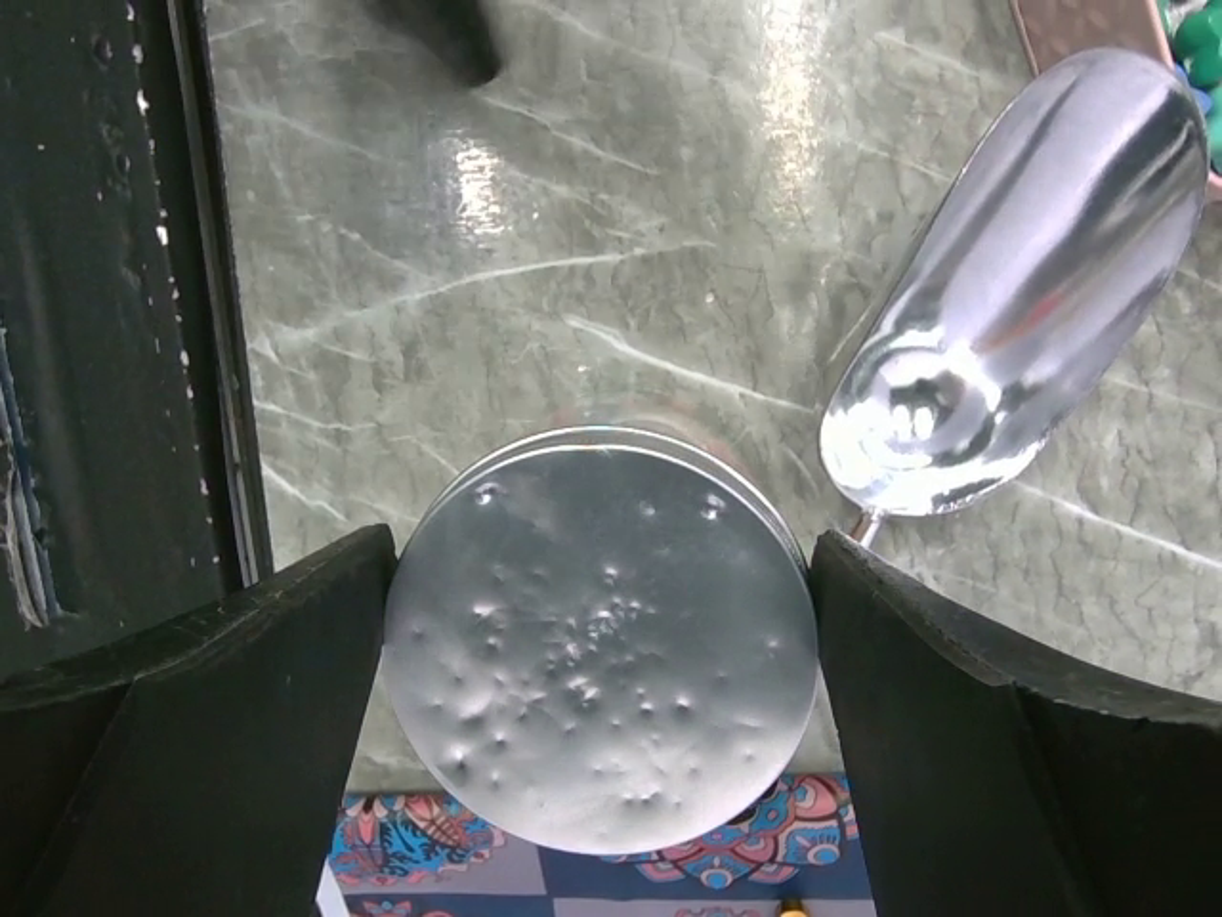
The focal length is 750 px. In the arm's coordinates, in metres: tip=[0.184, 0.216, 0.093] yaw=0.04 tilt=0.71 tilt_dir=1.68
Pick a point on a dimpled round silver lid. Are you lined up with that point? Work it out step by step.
Dimpled round silver lid: at (600, 650)
Where the gripper would land if lowered straight down: (598, 547)
Error right in the picture ≈ 0.001 m
Error up in the picture ≈ -0.016 m
Picture right, in the arm's axes = (cos(yaw), sin(yaw)) = (cos(0.04), sin(0.04)) = (0.999, 0.040)
Picture up, in the arm's axes = (-sin(yaw), cos(yaw)) = (-0.040, 0.999)
Move = error right * picture right + error up * picture up = 0.001 * (0.999, 0.040) + (-0.016) * (-0.040, 0.999) = (0.002, -0.016) m
Goal = tip + move = (0.184, 0.216) + (0.002, -0.016) = (0.186, 0.200) m
Length of the move = sqrt(0.002^2 + (-0.016)^2) = 0.016 m
Lined up (within 0.02 m)? 0.016 < 0.02, so yes
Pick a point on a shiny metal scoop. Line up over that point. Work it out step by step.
Shiny metal scoop: at (1045, 256)
Where the gripper would land if lowered straight down: (598, 547)
Error right in the picture ≈ 0.095 m
Error up in the picture ≈ 0.057 m
Picture right, in the arm's axes = (cos(yaw), sin(yaw)) = (cos(0.04), sin(0.04)) = (0.999, 0.040)
Picture up, in the arm's axes = (-sin(yaw), cos(yaw)) = (-0.040, 0.999)
Move = error right * picture right + error up * picture up = 0.095 * (0.999, 0.040) + 0.057 * (-0.040, 0.999) = (0.093, 0.061) m
Goal = tip + move = (0.184, 0.216) + (0.093, 0.061) = (0.277, 0.277) m
Length of the move = sqrt(0.093^2 + 0.061^2) = 0.111 m
Already lined up (within 0.02 m)? 0.111 >= 0.02, so no
